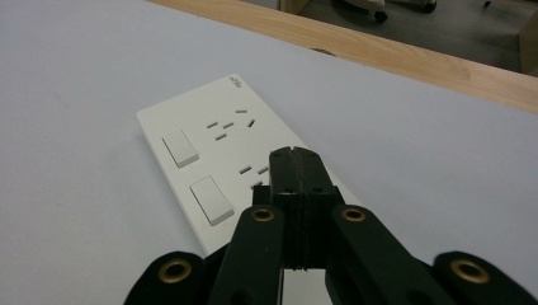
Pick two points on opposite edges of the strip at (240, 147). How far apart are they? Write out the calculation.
Actual size ≈ 8.3 cm
Endpoints: (170, 185), (284, 124)
Apparent size = √((284 − 170)² + (185 − 124)²) = 129 px
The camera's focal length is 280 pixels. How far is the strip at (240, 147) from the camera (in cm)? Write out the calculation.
Distance = focal length × actual size ÷ apparent size = 280 × 8.3 ÷ 129 = 18.0 cm
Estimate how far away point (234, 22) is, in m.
0.360
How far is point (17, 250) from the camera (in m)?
0.160
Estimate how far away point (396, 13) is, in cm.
162.7
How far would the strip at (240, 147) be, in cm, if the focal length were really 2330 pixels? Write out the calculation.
Distance = focal length × actual size ÷ apparent size = 2330 × 8.3 ÷ 129 = 149.9 cm
